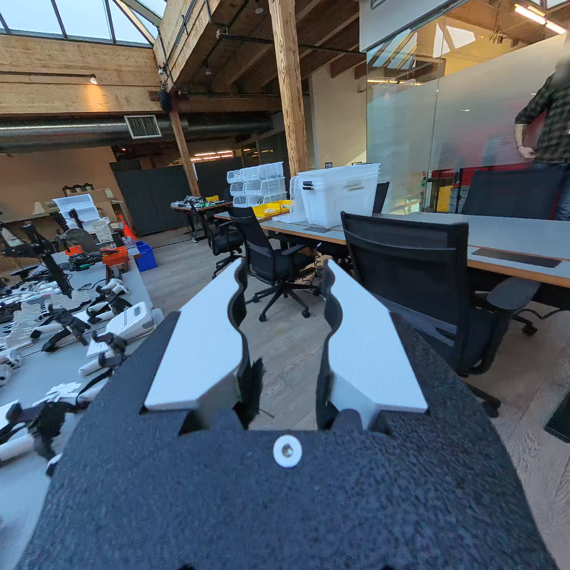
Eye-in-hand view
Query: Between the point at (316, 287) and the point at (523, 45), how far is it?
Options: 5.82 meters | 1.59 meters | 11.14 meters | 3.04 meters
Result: 3.04 meters
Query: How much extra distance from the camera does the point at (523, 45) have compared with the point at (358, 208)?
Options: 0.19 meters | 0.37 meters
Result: 0.37 meters
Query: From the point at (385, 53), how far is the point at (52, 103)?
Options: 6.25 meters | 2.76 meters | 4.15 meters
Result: 6.25 meters
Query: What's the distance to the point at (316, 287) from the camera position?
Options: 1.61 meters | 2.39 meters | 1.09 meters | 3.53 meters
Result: 2.39 meters
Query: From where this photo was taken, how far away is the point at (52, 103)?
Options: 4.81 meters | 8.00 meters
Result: 4.81 meters
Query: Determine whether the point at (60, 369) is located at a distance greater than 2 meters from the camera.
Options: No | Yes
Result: No
